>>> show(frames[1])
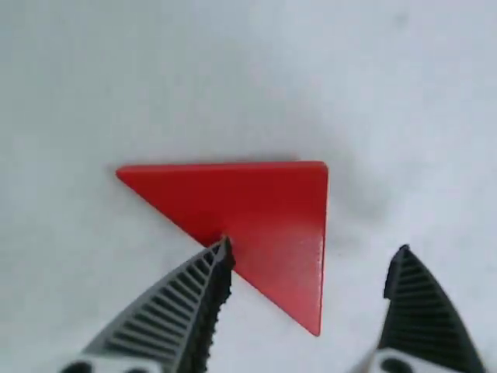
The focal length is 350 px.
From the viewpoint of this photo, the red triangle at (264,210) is 12.8 cm away.
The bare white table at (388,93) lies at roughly 13.4 cm from the camera.
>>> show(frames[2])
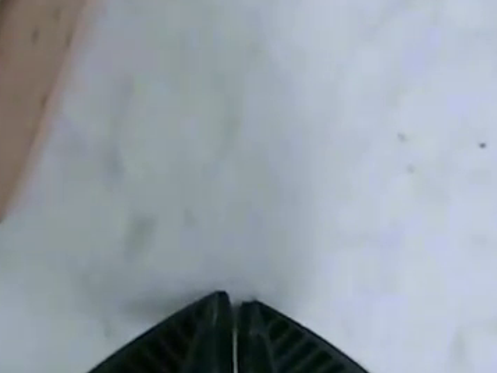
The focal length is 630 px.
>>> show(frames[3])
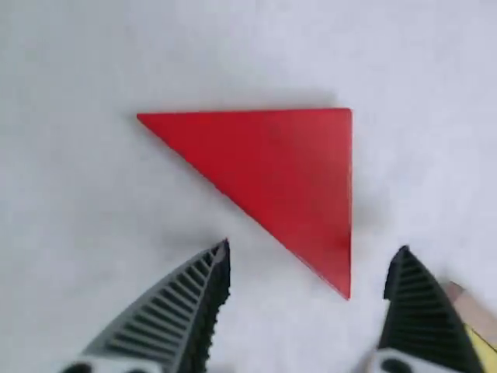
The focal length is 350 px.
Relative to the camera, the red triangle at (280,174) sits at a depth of 12.8 cm.
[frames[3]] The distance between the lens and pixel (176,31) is 11.5 cm.
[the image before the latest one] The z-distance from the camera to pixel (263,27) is 10.1 cm.
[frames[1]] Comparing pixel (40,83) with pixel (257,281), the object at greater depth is pixel (257,281).
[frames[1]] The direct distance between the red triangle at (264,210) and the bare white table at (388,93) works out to 6.5 cm.
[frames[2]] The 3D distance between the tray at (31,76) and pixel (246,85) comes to 3.3 cm.
